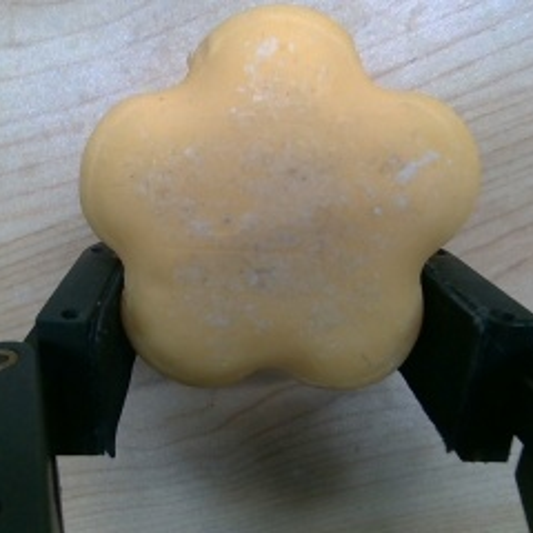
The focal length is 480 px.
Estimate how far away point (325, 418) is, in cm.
11.2
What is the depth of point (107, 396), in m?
0.076
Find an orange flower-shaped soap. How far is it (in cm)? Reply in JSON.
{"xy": [280, 185], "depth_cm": 7.1}
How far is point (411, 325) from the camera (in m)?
0.079
